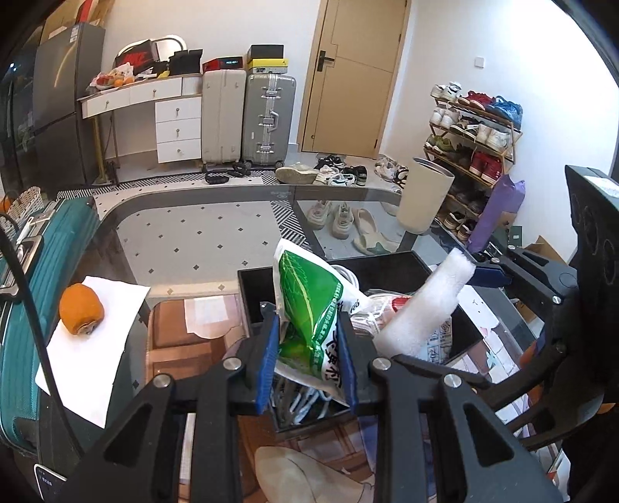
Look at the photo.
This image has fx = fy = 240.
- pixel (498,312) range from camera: 28.3 centimeters.
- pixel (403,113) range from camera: 195.4 centimeters.
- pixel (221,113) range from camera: 133.7 centimeters.
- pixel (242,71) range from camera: 119.0 centimeters.
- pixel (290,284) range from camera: 12.1 centimeters.
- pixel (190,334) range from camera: 19.8 centimeters.
